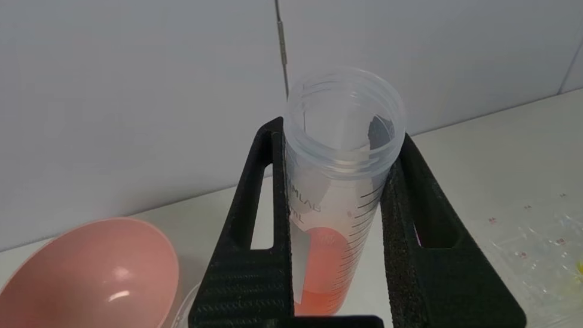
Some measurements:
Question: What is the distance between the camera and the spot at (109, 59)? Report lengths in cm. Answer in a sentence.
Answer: In camera coordinates, the spot at (109, 59) has a depth of 32.9 cm.

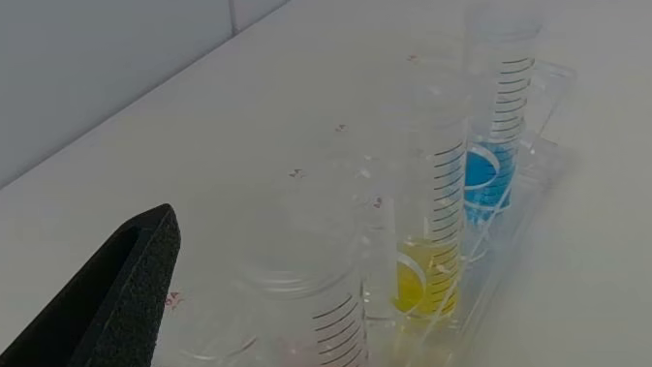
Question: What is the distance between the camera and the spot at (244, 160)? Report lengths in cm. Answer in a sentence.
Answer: In camera coordinates, the spot at (244, 160) has a depth of 37.9 cm.

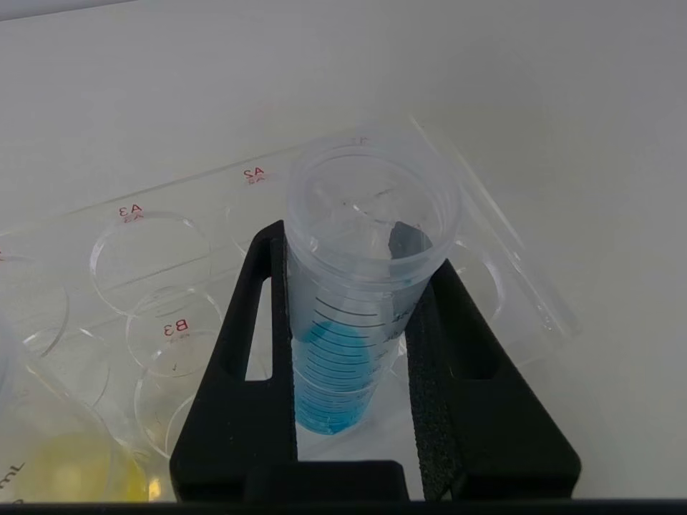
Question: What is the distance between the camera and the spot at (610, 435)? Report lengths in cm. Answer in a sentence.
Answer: In camera coordinates, the spot at (610, 435) has a depth of 20.7 cm.

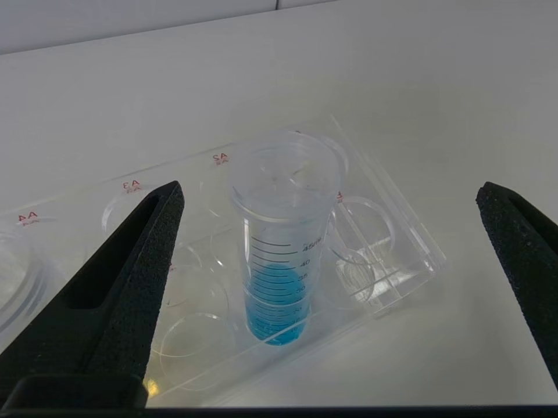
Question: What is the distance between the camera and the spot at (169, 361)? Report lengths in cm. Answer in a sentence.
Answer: In camera coordinates, the spot at (169, 361) has a depth of 18.8 cm.

